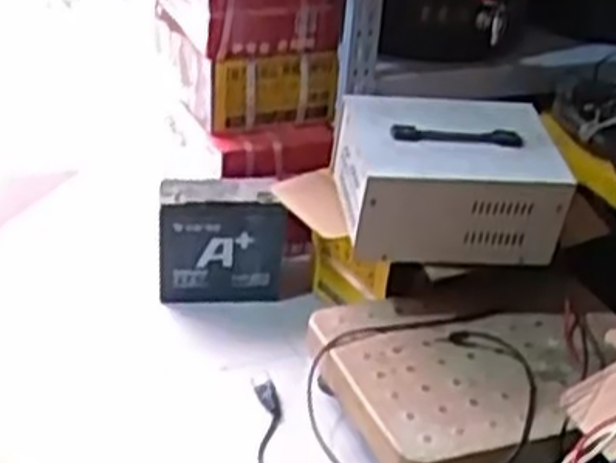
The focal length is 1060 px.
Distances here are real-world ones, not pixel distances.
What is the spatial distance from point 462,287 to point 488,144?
0.19 m

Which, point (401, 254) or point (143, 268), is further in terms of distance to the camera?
point (143, 268)

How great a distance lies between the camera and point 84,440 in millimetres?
1268

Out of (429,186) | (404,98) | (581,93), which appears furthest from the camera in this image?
(581,93)

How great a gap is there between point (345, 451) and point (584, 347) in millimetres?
333

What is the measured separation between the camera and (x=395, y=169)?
1.26 m

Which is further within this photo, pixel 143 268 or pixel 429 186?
pixel 143 268

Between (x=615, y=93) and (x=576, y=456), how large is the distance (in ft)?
2.31

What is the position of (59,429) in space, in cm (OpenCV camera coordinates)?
(-30.2, 24.1, 128.3)

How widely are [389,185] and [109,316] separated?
1.581 ft

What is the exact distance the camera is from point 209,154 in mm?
1564

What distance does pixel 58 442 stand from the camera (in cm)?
126.3

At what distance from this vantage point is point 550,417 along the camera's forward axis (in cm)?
120.2

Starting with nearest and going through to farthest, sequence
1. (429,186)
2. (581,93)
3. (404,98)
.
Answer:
(429,186)
(404,98)
(581,93)

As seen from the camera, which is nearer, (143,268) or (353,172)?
(353,172)

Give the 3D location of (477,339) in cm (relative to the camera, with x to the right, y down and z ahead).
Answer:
(21.2, 13.6, 133.6)

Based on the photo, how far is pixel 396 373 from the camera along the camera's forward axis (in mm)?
1271

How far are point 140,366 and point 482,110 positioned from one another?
56.1 cm

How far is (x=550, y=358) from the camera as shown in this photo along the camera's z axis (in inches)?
51.20

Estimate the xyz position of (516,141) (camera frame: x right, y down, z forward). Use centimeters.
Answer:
(26.1, -11.3, 133.7)

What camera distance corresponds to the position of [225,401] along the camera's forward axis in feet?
4.43

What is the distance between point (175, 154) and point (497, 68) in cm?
52.9

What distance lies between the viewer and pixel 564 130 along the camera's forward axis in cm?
152.0
